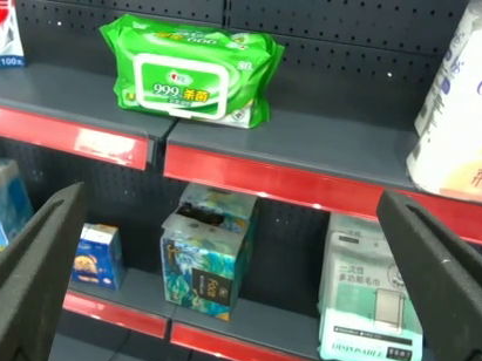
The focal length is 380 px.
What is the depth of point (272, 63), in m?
0.448
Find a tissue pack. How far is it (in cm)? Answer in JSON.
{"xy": [97, 261], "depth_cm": 69.0}
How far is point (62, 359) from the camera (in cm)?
96.7
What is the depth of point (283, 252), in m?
0.840
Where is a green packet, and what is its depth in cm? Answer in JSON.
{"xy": [195, 69], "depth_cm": 43.8}
